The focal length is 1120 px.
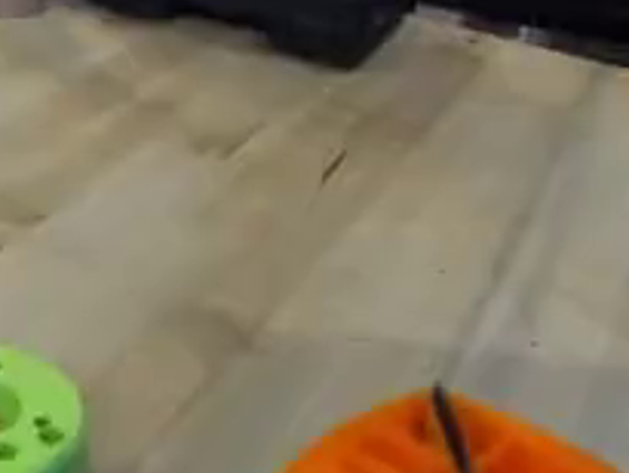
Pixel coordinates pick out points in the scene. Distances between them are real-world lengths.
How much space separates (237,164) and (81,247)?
144mm

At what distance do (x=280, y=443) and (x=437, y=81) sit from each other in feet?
1.501

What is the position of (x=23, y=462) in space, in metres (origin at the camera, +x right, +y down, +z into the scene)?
(-0.104, 0.080, 0.386)

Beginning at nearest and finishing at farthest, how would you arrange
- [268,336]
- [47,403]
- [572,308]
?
[47,403], [268,336], [572,308]

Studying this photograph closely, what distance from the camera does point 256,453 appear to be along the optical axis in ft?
1.457

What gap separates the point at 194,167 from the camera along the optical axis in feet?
2.199

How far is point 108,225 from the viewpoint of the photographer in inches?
23.33

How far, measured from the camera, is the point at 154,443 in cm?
43.9

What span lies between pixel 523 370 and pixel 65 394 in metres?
0.221

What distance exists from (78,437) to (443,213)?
31.6 cm

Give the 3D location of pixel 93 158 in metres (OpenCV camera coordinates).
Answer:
(-0.131, -0.047, 0.662)

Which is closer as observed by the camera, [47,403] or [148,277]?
[47,403]

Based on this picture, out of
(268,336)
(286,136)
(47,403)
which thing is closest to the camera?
(47,403)

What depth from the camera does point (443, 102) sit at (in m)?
0.818

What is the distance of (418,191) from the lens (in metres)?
0.684

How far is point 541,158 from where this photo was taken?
758mm

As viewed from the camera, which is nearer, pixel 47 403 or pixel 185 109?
pixel 47 403

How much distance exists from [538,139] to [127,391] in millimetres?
410

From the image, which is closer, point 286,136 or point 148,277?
point 148,277

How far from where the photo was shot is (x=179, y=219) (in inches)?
23.96

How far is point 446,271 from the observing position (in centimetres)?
60.5

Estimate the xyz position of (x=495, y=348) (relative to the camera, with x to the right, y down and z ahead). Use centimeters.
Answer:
(8.5, 5.4, 54.5)

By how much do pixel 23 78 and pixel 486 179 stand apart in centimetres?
31.1
